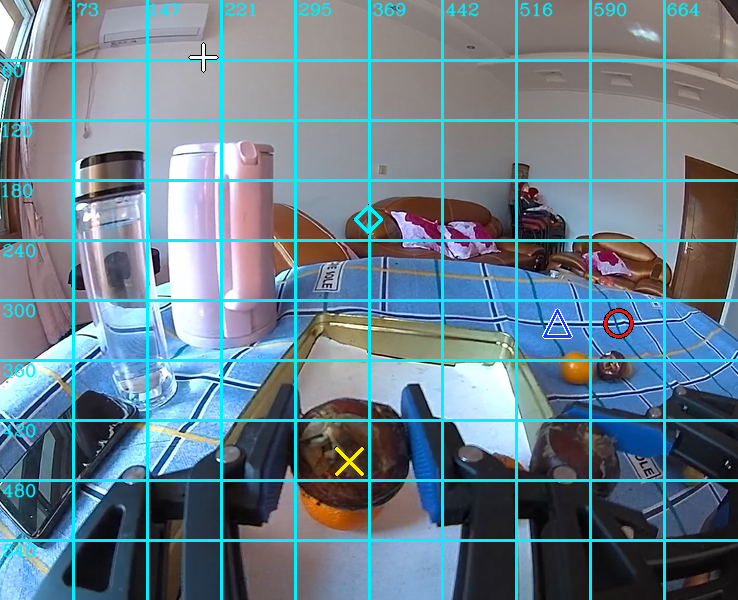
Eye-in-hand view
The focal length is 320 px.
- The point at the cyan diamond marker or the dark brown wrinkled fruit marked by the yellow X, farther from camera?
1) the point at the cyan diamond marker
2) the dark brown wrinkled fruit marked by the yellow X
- 1) the point at the cyan diamond marker
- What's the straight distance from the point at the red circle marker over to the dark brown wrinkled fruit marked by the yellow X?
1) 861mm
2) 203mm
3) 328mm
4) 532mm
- 4) 532mm
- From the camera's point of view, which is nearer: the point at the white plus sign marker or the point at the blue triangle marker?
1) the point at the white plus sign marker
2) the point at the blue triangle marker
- 2) the point at the blue triangle marker
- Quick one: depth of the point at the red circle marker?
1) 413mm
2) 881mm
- 1) 413mm
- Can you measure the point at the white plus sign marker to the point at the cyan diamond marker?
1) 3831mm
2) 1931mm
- 2) 1931mm
